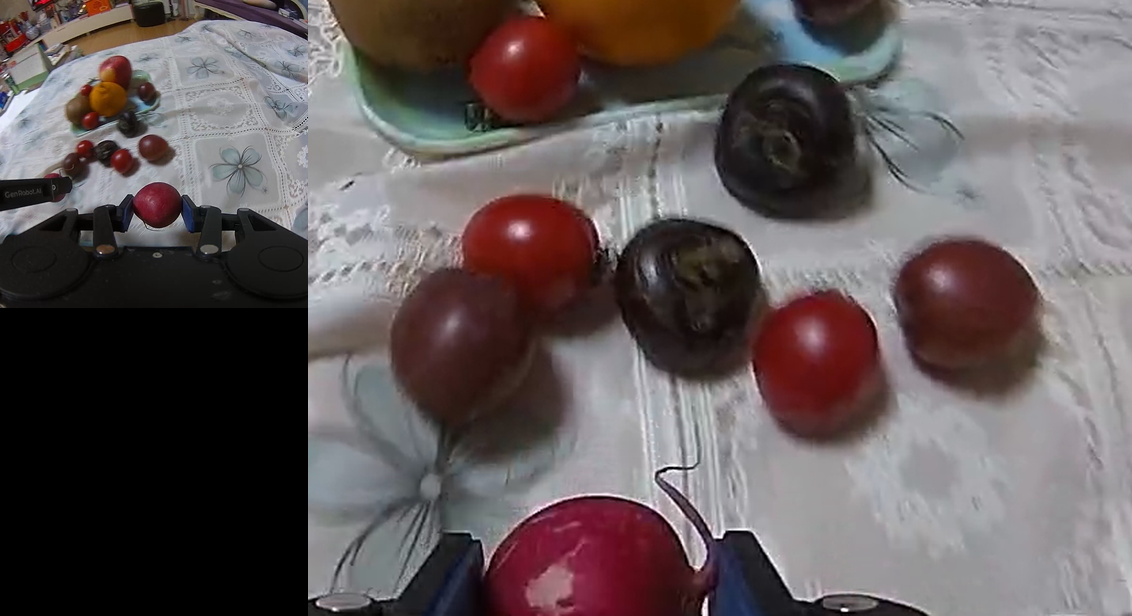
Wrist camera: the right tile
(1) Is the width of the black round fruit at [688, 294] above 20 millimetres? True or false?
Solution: True
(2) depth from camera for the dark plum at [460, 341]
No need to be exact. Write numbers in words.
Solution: Two hundred forty-two millimetres
